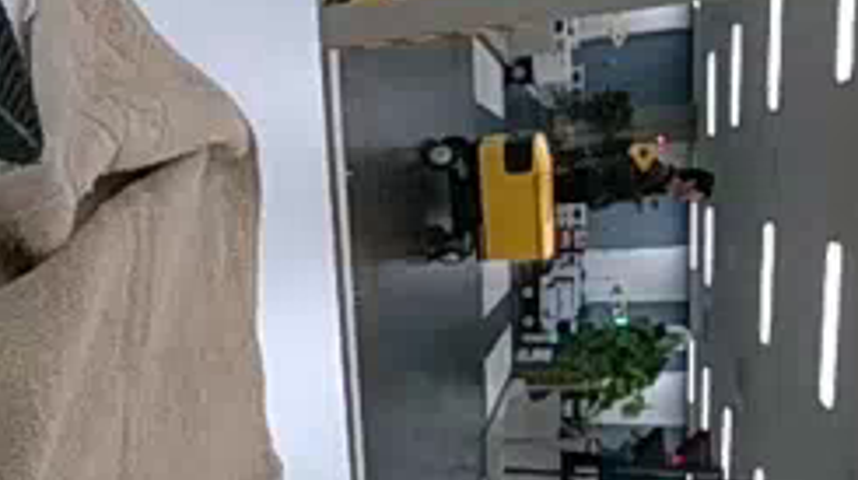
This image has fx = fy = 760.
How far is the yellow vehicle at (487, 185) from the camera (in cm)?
450.9
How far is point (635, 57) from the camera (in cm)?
1147.4
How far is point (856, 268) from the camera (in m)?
5.299
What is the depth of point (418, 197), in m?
4.521
